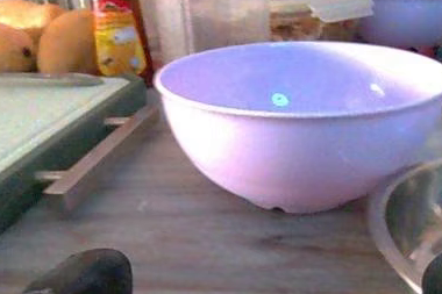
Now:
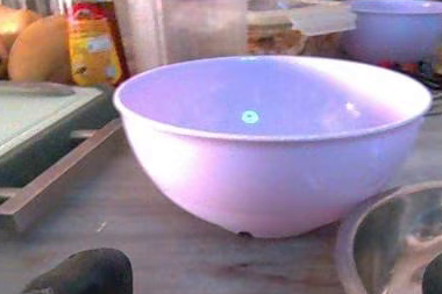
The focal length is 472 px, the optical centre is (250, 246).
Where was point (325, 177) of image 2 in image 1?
[356, 151]
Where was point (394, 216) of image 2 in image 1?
[422, 188]
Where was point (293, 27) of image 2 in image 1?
[312, 14]
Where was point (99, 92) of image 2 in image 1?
[126, 82]
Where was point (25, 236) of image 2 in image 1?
[73, 215]
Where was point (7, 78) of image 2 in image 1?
[36, 70]
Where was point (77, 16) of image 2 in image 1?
[103, 9]
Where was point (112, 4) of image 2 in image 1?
out of view
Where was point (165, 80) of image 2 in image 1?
[197, 67]
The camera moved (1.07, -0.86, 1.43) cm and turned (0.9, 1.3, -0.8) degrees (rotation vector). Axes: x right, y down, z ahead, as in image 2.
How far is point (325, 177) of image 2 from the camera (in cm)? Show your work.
Match in image 1: (356, 151)
Lens distortion: small
With the camera's turn undone = (356, 151) rotated by (-0.9, -1.3, 0.8) degrees = (346, 161)
Disparity in x = 346 - 325 = 21 px
Pixels from centre = 346 - 250 = 96 px
Depth = (focal length * move right - pixels from centre * move ahead) / disparity = (472 * 1.07 - 96 * 1.43) / 21 = (505.04 - 137.28) / 21 = 367.76 / 21 = 17.5 cm
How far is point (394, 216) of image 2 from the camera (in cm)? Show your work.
Match in image 1: (422, 188)
Lens distortion: small
With the camera's turn undone = (422, 188) rotated by (-0.9, -1.3, 0.8) degrees = (410, 198)
Disparity in y = 198 - 216 = -18 px
Pixels from centre = 198 - 246 = -48 px
Depth = (focal length * move down - pixels from centre * move ahead) / disparity = (472 * (-0.86) - (-48) * 1.43) / (-18) = (-405.92 - (-68.64)) / (-18) = -337.28 / (-18) = 18.7 cm
